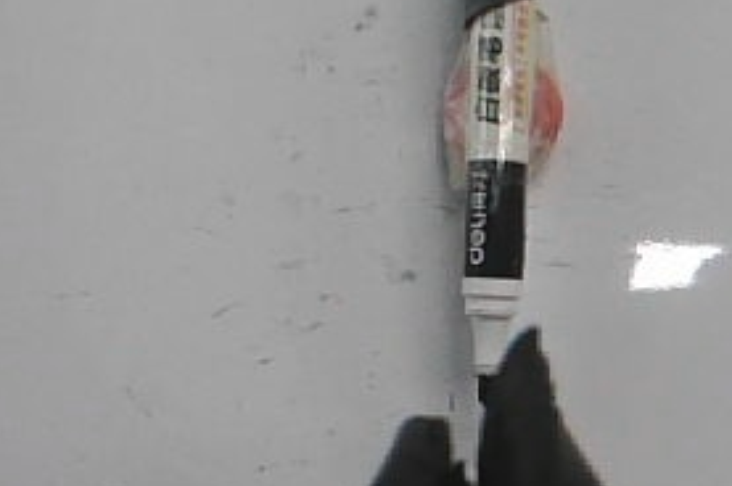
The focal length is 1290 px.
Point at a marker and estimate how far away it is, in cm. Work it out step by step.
Position in the image: (506, 99)
Opposite edges: (447, 112), (561, 112)
Apparent size = 561 - 447 = 114 px
Physical size ≈ 2.8 cm
Distance = focal length · physical size / apparent size = 1290 · 2.8 / 114 = 31.7 cm
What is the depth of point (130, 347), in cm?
33.3
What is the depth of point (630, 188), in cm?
33.1
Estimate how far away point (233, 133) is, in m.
0.338
